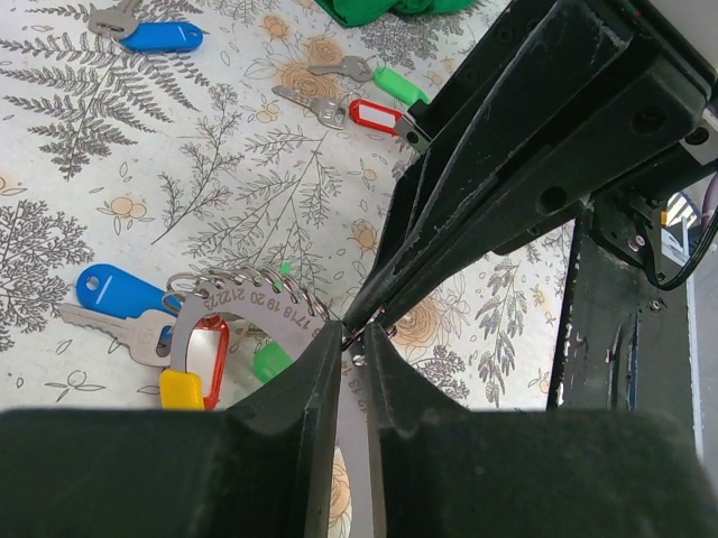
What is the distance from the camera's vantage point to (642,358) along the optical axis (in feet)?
1.05

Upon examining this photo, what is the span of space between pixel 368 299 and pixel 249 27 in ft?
0.81

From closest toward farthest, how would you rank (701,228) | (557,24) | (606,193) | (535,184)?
(557,24)
(535,184)
(606,193)
(701,228)

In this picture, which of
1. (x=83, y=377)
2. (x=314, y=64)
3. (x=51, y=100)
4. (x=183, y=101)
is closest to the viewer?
(x=83, y=377)

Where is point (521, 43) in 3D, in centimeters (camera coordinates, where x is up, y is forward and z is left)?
(7.4, 13.7, -5.1)

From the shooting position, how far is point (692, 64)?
0.12 metres

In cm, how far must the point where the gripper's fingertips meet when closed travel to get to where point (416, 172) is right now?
7.5

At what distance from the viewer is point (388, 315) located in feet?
0.50

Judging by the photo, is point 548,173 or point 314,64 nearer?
point 548,173

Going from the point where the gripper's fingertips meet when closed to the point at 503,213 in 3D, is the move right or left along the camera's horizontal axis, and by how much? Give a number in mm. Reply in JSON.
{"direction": "right", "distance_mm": 49}

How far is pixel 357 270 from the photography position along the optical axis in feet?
0.84

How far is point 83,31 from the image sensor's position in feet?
0.81

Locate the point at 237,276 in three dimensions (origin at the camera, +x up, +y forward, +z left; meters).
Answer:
(-0.001, 0.166, 0.047)

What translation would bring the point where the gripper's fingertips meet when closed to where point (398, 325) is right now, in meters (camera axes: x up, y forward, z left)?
(-0.011, 0.104, -0.025)

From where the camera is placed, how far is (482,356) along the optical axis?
0.27 meters

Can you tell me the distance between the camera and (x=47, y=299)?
187 millimetres

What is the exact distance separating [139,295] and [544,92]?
0.597 feet

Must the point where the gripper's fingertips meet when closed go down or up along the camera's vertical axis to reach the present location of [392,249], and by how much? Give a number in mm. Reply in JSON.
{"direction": "up", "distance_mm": 29}

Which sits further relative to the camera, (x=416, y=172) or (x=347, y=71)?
(x=347, y=71)

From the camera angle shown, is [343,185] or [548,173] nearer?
[548,173]

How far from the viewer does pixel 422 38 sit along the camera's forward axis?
379mm

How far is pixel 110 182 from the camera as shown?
21.9 cm

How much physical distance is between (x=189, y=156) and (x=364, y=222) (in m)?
0.11

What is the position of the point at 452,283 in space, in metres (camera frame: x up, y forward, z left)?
(-0.005, 0.282, -0.058)

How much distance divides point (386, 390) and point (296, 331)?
80 mm

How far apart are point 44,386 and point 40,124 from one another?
0.13 meters

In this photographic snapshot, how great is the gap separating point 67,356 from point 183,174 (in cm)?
10.8
